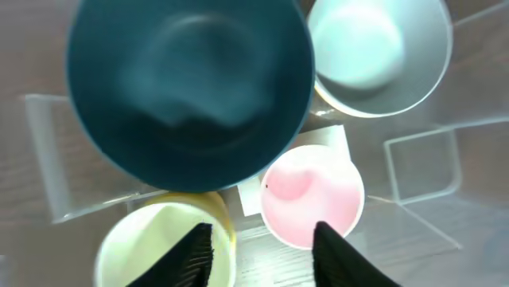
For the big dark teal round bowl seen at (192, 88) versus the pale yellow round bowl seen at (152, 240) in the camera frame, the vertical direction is up.
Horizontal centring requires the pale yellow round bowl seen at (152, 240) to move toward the right.
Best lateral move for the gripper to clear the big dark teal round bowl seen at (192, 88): right.
